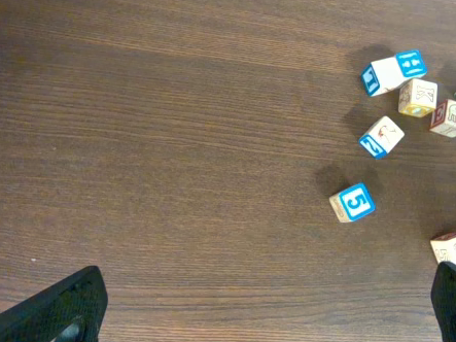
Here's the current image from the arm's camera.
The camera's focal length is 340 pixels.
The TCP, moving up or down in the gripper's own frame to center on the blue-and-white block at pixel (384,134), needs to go 5.5 cm down.
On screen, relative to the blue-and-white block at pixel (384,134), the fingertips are lower.
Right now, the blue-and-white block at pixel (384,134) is 29.2 cm from the gripper tips.
